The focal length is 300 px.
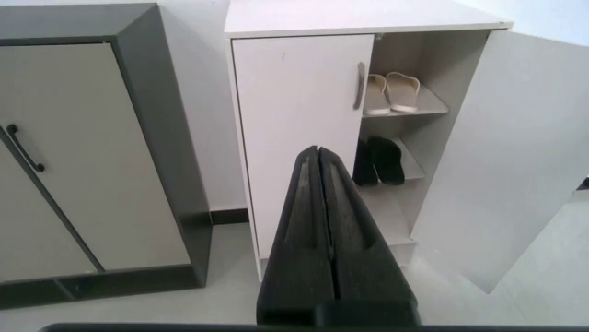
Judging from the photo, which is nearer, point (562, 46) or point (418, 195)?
point (562, 46)

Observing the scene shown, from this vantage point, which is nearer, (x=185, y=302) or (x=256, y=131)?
(x=256, y=131)

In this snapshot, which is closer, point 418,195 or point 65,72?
point 65,72

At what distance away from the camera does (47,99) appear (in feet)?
1.764

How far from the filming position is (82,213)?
28.08 inches

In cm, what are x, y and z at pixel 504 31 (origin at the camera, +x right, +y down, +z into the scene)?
(39.7, -25.9, 56.2)

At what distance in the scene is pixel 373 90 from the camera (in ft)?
2.443

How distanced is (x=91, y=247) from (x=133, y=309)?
0.265 meters

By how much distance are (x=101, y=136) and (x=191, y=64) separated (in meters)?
0.312

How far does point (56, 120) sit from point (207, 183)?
0.531 metres

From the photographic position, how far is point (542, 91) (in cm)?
55.8

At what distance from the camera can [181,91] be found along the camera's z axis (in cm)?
83.7

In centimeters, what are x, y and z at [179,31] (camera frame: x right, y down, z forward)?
(-28.2, -34.2, 74.5)

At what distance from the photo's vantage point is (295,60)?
1.787 ft

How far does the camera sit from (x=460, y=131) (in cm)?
70.9

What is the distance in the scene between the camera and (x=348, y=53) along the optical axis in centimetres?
54.7

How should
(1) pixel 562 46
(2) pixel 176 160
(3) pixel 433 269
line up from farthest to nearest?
(3) pixel 433 269, (2) pixel 176 160, (1) pixel 562 46

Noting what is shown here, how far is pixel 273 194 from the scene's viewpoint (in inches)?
29.49

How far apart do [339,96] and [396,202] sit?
0.592 m

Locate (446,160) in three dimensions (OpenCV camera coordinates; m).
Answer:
(0.390, -0.022, 0.766)

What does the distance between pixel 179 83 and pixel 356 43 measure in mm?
514

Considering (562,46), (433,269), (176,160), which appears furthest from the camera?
(433,269)

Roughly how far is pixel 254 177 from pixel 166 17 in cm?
44.1
